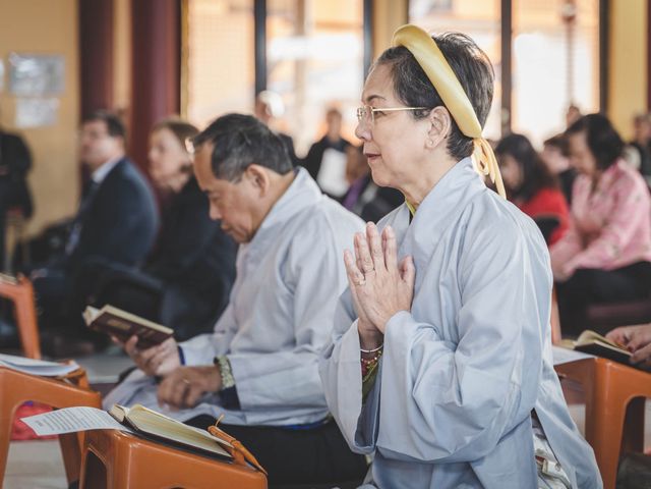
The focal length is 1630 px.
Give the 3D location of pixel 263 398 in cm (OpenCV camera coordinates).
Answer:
(-14, 36, 383)

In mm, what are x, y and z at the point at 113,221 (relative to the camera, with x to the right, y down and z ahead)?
(-1123, -121, 8611)

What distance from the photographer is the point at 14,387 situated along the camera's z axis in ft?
11.6

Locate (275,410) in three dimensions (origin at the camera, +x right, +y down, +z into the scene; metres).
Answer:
(-0.12, 0.39, 3.87)

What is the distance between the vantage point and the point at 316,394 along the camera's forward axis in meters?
3.82

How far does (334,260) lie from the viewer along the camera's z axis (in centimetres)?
389

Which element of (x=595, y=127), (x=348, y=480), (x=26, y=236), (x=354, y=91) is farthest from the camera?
(x=354, y=91)

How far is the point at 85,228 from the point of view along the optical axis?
28.5ft

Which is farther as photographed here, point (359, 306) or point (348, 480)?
point (348, 480)

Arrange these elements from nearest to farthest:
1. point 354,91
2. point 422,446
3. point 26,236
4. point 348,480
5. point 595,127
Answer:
point 422,446 < point 348,480 < point 595,127 < point 26,236 < point 354,91

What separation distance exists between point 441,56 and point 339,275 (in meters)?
1.18

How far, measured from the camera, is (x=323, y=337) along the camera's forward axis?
12.4 ft

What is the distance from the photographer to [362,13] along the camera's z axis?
54.2ft

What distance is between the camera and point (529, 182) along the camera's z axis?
8618 millimetres

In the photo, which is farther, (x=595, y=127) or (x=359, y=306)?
(x=595, y=127)

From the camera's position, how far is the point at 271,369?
3.82 meters

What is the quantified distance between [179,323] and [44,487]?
7.21ft

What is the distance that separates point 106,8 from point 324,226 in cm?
1062

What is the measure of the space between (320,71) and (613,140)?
28.6ft

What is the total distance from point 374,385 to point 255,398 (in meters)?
1.03

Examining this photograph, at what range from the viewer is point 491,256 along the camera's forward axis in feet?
8.60

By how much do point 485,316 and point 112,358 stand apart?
245 inches

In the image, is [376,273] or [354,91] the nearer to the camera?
[376,273]
